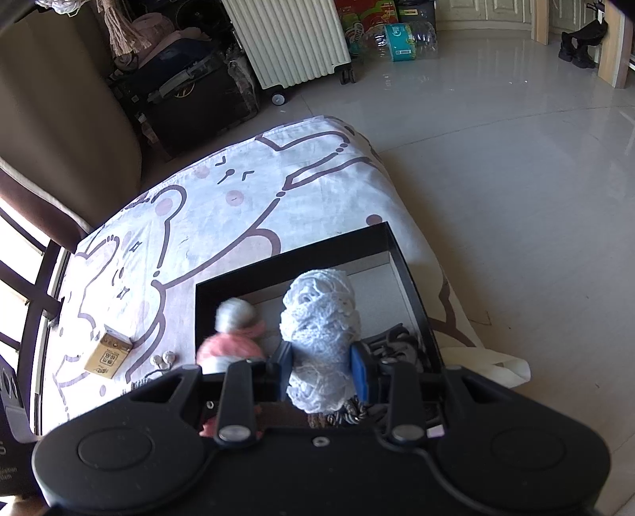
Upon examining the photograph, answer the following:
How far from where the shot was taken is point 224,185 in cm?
47.1

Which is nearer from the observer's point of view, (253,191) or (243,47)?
(253,191)

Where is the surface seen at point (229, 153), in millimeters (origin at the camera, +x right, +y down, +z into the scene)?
(-177, -232, 505)

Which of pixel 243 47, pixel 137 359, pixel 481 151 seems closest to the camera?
pixel 137 359

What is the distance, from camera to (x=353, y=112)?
79.6 centimetres

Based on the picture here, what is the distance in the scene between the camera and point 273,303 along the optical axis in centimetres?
31.9

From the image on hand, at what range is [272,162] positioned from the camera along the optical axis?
460 millimetres

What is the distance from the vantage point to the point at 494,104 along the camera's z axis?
67.5cm

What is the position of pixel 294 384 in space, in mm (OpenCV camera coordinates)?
(-14, 51, 133)

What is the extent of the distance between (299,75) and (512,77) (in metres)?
0.805

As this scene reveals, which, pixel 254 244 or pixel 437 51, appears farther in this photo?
pixel 437 51

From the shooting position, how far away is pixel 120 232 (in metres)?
0.509

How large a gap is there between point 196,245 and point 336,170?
0.233 metres

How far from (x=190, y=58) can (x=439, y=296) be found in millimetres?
1055

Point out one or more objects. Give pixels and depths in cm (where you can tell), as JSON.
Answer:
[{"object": "brown curtain", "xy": [59, 131]}, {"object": "pale glossy tiled floor", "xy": [496, 166], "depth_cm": 55.6}, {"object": "white ribbed suitcase", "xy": [293, 40], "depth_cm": 75.5}]

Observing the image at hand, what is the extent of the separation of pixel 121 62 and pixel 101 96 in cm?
15.2

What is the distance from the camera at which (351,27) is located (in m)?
0.931

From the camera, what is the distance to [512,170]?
1.772 ft
